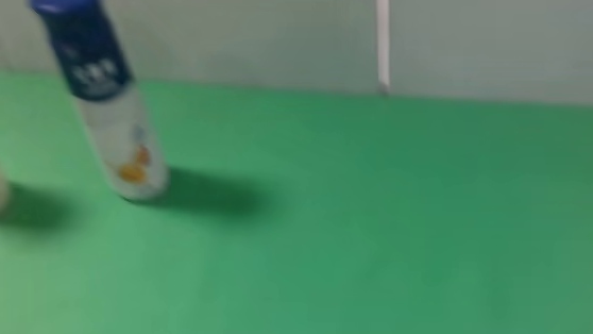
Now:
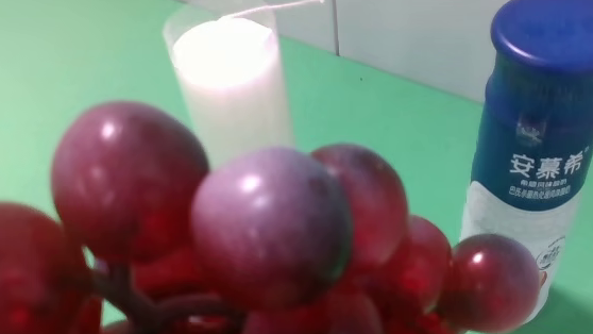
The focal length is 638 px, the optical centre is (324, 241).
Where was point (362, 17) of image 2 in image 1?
[15, 31]
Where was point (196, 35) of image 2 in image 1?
out of view
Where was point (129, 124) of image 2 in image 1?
out of view
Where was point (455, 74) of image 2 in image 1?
hidden
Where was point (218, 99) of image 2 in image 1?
out of view
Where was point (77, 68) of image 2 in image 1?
out of view
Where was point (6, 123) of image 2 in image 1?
out of view
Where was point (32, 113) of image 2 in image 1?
out of view
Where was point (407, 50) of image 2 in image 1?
hidden
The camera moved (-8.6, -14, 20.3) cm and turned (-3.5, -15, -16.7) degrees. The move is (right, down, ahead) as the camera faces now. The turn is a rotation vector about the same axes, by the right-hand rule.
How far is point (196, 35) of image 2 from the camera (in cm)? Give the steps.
Match in image 1: out of view, so can't triangulate
Depth ≈ 28.6 cm
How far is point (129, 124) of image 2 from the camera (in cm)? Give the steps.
Match in image 1: out of view, so can't triangulate
Depth ≈ 8.5 cm
